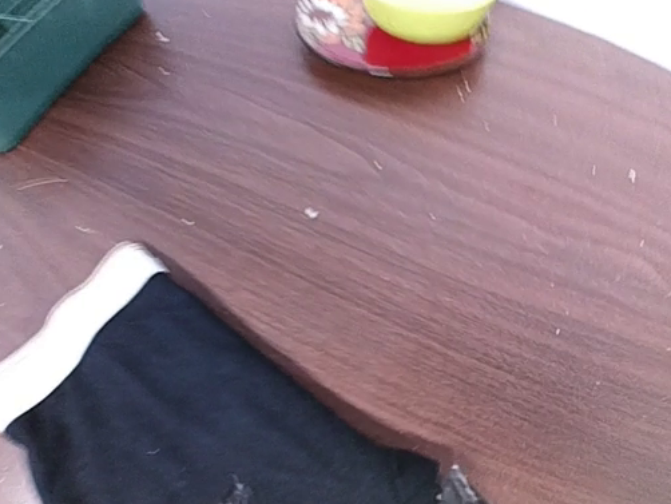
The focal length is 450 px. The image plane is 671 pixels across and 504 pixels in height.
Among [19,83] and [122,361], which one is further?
[19,83]

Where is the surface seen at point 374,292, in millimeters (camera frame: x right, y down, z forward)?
(22, 22, 250)

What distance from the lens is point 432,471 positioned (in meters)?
0.197

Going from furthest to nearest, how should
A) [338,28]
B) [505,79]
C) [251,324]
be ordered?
[338,28]
[505,79]
[251,324]

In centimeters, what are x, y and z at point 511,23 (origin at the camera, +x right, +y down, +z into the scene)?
(15.6, -20.6, 35.1)

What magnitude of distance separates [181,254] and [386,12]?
0.218 m

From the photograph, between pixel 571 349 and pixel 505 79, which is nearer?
pixel 571 349

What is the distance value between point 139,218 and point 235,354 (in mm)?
121

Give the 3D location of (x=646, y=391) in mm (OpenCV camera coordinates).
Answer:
(178, 78, 209)

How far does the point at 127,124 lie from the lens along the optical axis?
1.071ft

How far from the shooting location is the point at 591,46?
1.103 ft

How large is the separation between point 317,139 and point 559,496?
26.4cm

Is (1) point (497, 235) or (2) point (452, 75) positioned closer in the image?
(1) point (497, 235)

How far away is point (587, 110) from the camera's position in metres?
0.301

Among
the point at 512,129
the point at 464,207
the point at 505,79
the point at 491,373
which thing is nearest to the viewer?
the point at 491,373

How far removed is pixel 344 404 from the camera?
22.4cm

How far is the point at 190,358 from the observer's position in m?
0.234

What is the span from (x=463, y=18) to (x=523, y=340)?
0.221 m

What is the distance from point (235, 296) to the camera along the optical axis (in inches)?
10.06

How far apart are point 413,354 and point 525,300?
7.2 centimetres

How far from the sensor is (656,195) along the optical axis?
0.264m

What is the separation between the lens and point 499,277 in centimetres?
24.8

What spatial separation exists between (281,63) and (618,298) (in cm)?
29.7
